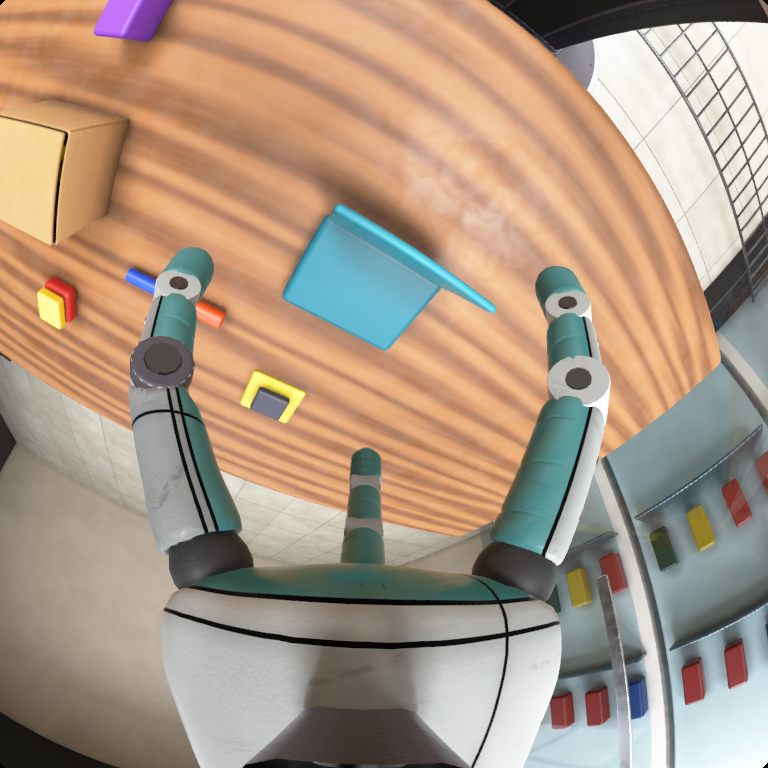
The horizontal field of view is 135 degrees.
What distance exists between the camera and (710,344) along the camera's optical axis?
1.230 feet

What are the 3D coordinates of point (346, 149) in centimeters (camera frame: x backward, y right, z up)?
(-23.8, -3.4, 21.1)

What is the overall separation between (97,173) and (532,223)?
45.5cm

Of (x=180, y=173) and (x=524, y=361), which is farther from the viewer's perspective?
(x=524, y=361)

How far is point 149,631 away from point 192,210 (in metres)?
4.137

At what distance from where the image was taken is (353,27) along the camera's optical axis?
0.503ft

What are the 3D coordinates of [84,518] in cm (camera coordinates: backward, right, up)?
(-239.7, -347.5, -156.0)

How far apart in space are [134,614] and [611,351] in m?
4.340

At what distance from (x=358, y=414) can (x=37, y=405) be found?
311.7 cm

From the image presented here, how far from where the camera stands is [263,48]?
6.29 inches

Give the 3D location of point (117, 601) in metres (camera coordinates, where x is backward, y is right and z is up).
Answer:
(-2.110, -2.898, -2.365)

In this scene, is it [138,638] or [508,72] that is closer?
[508,72]

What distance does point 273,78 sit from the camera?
183 mm

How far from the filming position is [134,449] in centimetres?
193.0

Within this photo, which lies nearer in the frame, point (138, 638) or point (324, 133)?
point (324, 133)

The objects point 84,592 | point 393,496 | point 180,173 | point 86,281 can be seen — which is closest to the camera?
point 180,173

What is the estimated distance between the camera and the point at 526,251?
305mm

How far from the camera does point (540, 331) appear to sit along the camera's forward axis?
0.378 meters

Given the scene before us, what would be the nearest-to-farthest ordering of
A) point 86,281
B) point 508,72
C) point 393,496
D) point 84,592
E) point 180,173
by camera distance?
point 508,72 < point 180,173 < point 86,281 < point 393,496 < point 84,592

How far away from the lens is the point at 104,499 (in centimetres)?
270.5

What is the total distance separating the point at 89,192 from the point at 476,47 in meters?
0.392

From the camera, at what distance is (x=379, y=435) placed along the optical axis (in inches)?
20.46

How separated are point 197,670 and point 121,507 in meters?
4.419
